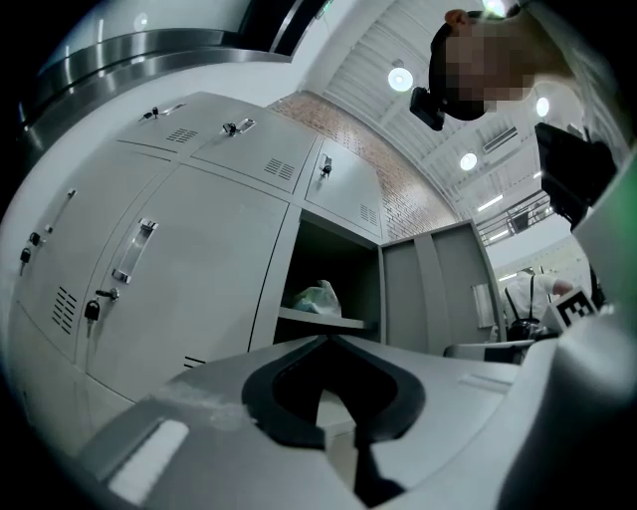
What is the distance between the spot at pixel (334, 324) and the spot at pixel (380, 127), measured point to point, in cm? 428.4 cm
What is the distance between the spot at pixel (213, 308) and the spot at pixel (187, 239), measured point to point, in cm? 11.5 cm
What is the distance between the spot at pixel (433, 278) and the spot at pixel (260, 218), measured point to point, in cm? 37.3 cm
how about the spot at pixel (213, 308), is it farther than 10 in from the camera No
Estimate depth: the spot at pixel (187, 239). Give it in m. 0.189 m
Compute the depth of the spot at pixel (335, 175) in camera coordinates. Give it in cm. 44.0 cm
